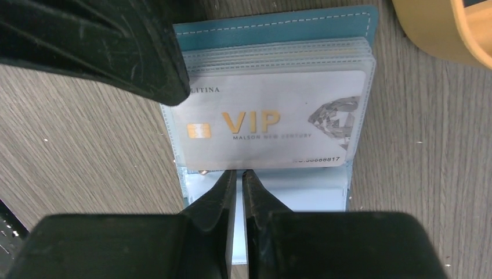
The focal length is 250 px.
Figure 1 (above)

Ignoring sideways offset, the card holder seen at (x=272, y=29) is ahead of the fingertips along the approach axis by three centimetres.
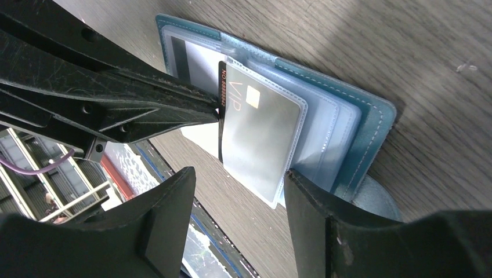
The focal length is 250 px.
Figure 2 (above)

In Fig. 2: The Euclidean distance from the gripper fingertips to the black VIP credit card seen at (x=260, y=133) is three centimetres.
